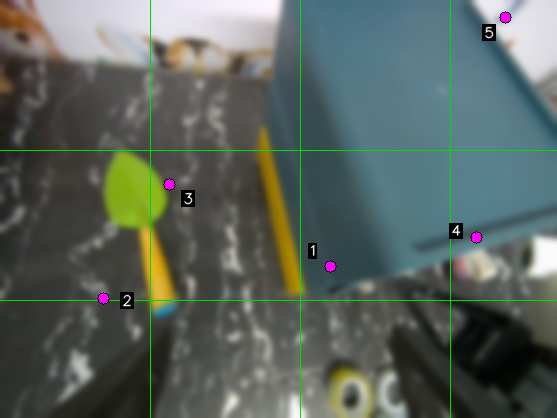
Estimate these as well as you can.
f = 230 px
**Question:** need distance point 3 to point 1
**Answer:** Best guess: 26 centimeters.

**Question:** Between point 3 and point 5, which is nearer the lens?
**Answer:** That would be point 3.

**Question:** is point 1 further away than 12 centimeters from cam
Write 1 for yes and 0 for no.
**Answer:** 1

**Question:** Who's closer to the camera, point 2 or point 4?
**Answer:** Going with point 4.

